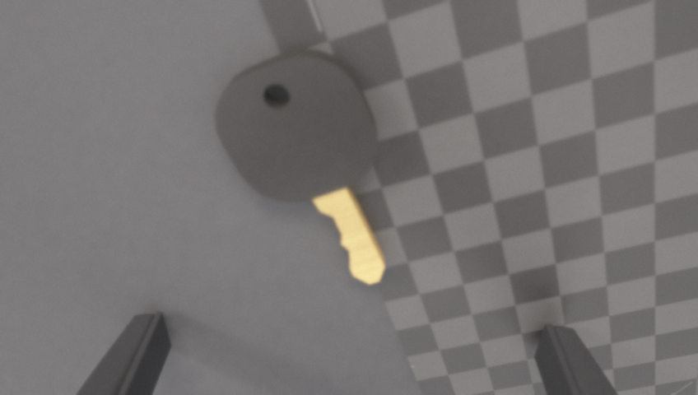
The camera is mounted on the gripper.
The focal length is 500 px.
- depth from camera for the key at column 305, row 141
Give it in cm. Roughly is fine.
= 8
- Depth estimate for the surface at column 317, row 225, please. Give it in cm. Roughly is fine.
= 9
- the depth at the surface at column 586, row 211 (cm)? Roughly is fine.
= 9
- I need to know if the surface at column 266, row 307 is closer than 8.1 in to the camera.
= yes
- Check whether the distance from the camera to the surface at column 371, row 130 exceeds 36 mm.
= yes
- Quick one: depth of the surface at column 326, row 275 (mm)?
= 99
